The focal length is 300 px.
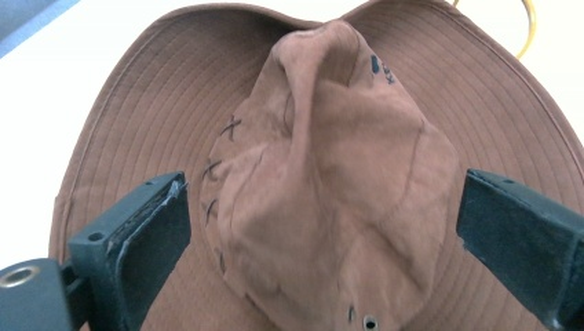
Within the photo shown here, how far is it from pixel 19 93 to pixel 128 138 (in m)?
0.193

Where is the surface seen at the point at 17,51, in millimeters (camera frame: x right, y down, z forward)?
(-312, -129, 337)

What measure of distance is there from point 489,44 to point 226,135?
0.828ft

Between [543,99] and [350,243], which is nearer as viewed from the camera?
[350,243]

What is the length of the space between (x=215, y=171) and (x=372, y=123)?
130mm

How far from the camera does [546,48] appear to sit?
28.6 cm

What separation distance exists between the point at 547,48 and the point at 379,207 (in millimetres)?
265

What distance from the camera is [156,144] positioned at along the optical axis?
0.238m

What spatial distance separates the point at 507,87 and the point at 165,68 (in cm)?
29.4

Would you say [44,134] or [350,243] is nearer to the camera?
[350,243]

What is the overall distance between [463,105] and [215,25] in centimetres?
22.8

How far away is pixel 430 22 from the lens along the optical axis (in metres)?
0.280

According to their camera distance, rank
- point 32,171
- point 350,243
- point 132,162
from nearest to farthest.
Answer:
point 350,243
point 132,162
point 32,171

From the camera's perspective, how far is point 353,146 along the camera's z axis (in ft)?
0.573

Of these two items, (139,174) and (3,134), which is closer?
(139,174)

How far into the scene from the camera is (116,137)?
22.7 centimetres

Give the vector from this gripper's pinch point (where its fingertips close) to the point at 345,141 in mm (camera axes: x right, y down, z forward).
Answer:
(21, -22, 60)

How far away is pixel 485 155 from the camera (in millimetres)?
253

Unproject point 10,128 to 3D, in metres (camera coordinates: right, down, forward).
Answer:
(-0.286, -0.037, 0.301)

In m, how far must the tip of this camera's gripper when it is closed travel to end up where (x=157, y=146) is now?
0.173

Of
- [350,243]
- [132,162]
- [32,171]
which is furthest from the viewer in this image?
[32,171]

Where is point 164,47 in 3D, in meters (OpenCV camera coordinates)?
(-0.102, -0.095, 0.238)

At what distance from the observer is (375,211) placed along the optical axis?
171 mm

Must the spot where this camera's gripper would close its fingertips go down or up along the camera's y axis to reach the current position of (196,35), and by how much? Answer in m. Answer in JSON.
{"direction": "up", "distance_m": 0.114}

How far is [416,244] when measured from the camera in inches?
6.64

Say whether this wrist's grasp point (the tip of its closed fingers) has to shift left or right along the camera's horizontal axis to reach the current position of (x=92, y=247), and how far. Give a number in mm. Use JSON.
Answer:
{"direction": "left", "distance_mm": 49}

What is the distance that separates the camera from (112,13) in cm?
34.9
